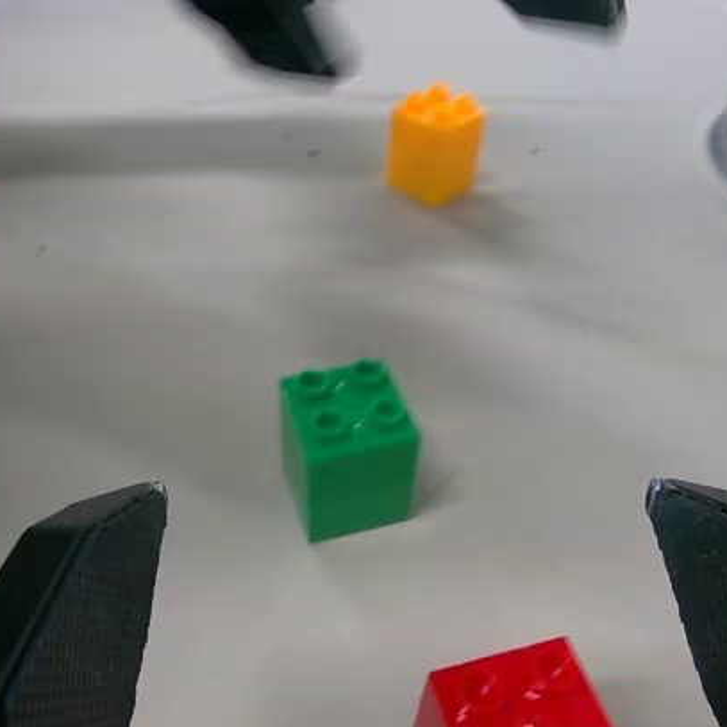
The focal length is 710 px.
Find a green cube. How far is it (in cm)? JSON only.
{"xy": [352, 438], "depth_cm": 17.6}
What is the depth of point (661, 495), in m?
0.097
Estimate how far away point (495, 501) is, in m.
0.206
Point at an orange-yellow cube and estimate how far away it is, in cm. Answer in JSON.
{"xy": [434, 133], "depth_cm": 28.7}
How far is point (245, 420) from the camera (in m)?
0.222
